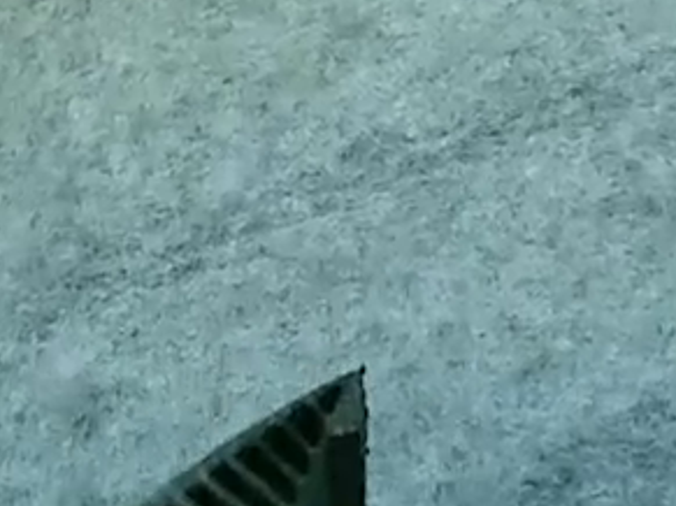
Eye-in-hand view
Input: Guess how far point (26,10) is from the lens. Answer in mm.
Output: Roughly 282 millimeters from the viewpoint.
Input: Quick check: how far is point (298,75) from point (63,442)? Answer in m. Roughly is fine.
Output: Approximately 0.10 meters.
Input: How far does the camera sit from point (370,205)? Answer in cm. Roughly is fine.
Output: Point (370,205) sits about 23 centimeters away.
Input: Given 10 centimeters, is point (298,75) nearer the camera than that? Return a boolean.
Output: False
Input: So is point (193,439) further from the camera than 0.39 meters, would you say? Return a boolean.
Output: False
